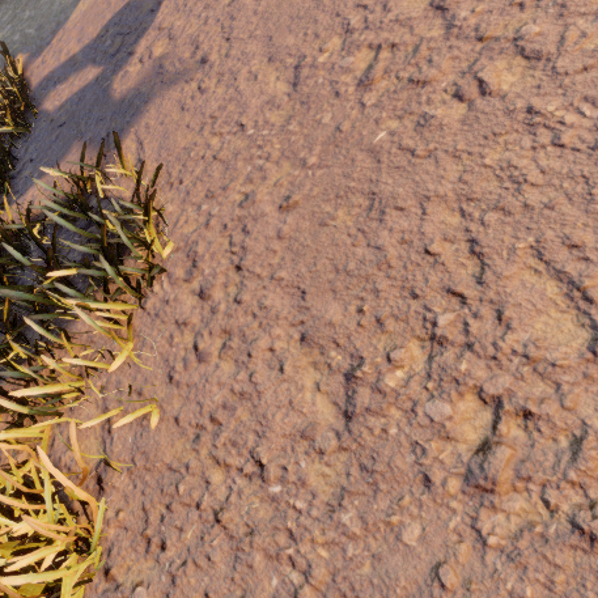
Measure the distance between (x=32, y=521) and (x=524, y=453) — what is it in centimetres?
417

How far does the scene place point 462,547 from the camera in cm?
286

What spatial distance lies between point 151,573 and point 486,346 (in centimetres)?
372

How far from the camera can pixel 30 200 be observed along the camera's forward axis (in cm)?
803

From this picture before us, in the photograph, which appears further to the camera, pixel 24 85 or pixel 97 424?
pixel 24 85

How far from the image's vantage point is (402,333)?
3896 mm

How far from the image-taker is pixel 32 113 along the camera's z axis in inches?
420

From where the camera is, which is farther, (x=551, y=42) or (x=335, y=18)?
(x=335, y=18)

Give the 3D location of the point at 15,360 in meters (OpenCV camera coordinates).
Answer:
(-4.30, 0.96, 6.27)

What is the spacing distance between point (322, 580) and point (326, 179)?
4.28 m

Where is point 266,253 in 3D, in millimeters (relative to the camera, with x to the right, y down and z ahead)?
(-395, -517, 5146)

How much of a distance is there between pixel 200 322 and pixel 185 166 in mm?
2955

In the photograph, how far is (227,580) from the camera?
11.2ft

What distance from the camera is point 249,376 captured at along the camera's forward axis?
4362mm

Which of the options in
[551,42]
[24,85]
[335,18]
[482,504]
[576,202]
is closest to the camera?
[482,504]

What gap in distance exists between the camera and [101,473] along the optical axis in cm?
453

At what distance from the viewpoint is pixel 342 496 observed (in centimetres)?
337

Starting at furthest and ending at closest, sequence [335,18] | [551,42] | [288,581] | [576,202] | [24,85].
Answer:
[24,85], [335,18], [551,42], [576,202], [288,581]

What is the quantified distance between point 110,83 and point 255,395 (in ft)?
27.4

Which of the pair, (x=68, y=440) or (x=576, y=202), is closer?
(x=576, y=202)

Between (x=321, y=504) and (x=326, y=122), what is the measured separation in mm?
4718

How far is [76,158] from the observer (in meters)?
8.57

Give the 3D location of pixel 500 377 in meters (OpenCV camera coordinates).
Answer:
(1.64, 0.66, 3.35)
